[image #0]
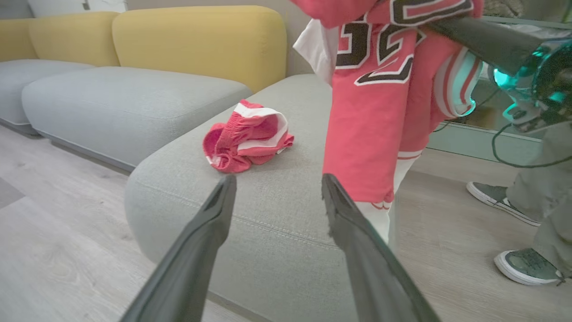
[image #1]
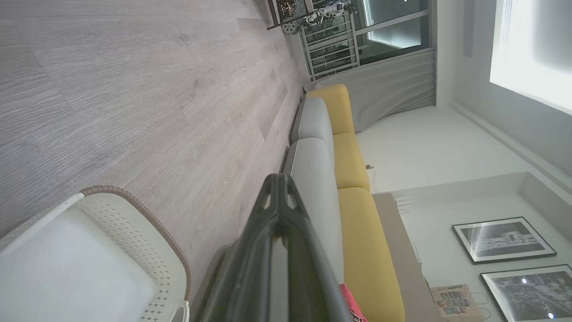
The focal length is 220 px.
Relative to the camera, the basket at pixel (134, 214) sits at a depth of 38.1 centimeters.
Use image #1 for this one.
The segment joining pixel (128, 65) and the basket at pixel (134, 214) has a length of 43.6 centimeters.
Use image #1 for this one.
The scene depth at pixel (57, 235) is 32.8 centimeters.
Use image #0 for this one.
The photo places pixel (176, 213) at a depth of 40.7 centimeters.
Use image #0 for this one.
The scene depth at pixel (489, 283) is 59.4 centimeters.
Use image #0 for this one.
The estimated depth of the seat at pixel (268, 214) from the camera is 37.3 centimeters.
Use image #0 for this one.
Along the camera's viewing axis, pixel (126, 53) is 146.9 centimeters out.
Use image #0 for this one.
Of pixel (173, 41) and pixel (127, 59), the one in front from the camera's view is pixel (173, 41).
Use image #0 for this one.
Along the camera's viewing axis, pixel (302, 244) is 34.6 centimeters out.
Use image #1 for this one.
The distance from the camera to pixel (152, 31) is 69.1 centimeters.
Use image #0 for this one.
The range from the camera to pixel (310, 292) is 35.0 centimeters.
